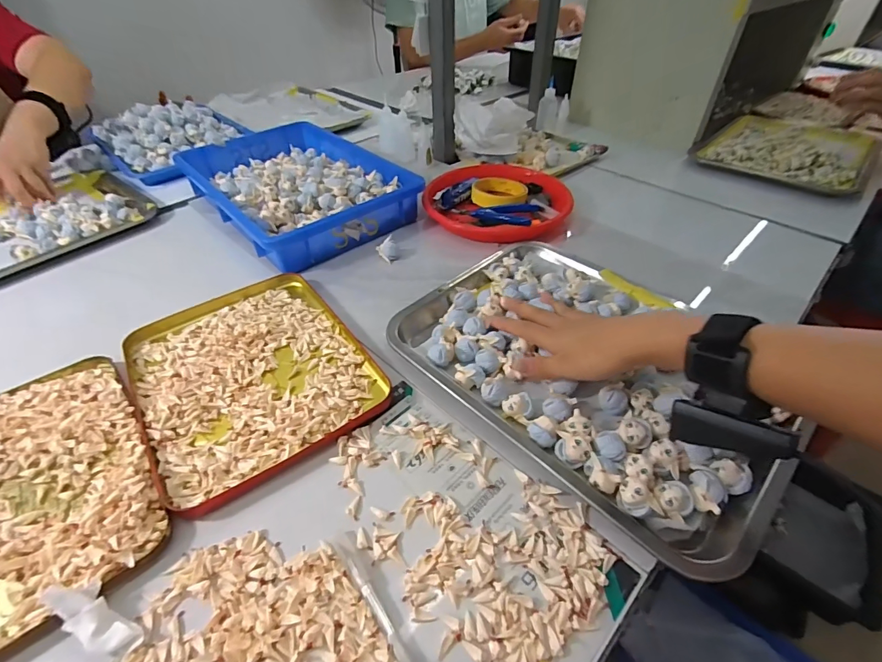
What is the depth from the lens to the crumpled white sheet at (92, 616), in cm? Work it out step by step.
Edges: (49, 586), (122, 655)
Real span parallel to the image plane ≈ 6.4 cm
Span in pixels = √((122 − 49)² + (655 − 586)²) = 100 px
Focal length ≈ 430 px
Depth = focal length × real span / span in pixels = 430 × 6.4 / 100 = 27.5 cm
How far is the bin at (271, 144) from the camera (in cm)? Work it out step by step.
Edges: (175, 158), (424, 188)
Real span parallel to the image plane ≈ 39.4 cm
Span in pixels = √((424 − 175)² + (188 − 158)²) = 251 px
Depth = focal length × real span / span in pixels = 430 × 39.4 / 251 = 67.5 cm
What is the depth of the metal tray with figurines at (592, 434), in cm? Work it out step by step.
Edges: (395, 314), (757, 554)
Real span parallel to the image plane ≈ 42.9 cm
Span in pixels = √((757 − 395)² + (554 − 314)²) = 434 px
Depth = focal length × real span / span in pixels = 430 × 42.9 / 434 = 42.5 cm
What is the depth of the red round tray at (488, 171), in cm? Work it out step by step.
Edges: (422, 197), (573, 208)
Real span parallel to the image plane ≈ 23.0 cm
Span in pixels = √((573 − 422)² + (208 − 197)²) = 151 px
Depth = focal length × real span / span in pixels = 430 × 23.0 / 151 = 65.5 cm
